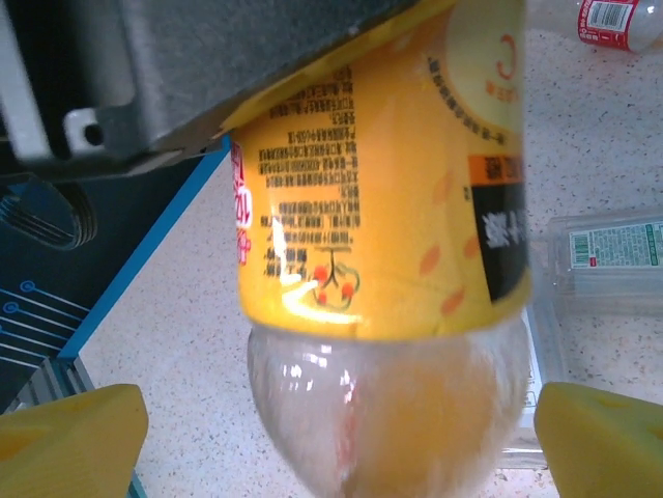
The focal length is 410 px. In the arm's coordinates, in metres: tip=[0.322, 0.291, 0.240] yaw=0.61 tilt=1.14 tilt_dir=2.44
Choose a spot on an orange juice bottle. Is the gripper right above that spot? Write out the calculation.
Orange juice bottle: pixel (380, 191)
Where the gripper would land: (512, 485)
Error right in the picture ≈ 0.029 m, ignoring height (the point only appears left of the landing spot because of the viewpoint)
Error up in the picture ≈ 0.021 m
Picture right, in the arm's axes = (cos(yaw), sin(yaw)) = (cos(0.61), sin(0.61)) = (0.820, 0.573)
Picture up, in the arm's axes = (-sin(yaw), cos(yaw)) = (-0.573, 0.820)
Move = error right * picture right + error up * picture up = 0.029 * (0.820, 0.573) + 0.021 * (-0.573, 0.820) = (0.012, 0.034) m
Goal = tip + move = (0.322, 0.291) + (0.012, 0.034) = (0.334, 0.325) m
Distance to move = sqrt(0.012^2 + 0.034^2) = 0.036 m
Lined up (within 0.02 m)? 0.036 >= 0.02, so no
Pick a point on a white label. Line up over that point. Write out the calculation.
White label: pixel (634, 246)
Where the gripper would land: (512, 485)
Error right in the picture ≈ 0.105 m
Error up in the picture ≈ 0.111 m
Picture right, in the arm's axes = (cos(yaw), sin(yaw)) = (cos(0.61), sin(0.61)) = (0.820, 0.573)
Picture up, in the arm's axes = (-sin(yaw), cos(yaw)) = (-0.573, 0.820)
Move = error right * picture right + error up * picture up = 0.105 * (0.820, 0.573) + 0.111 * (-0.573, 0.820) = (0.022, 0.151) m
Goal = tip + move = (0.322, 0.291) + (0.022, 0.151) = (0.344, 0.442) m
Distance to move = sqrt(0.022^2 + 0.151^2) = 0.153 m
Already lined up (within 0.02 m)? 0.153 >= 0.02, so no
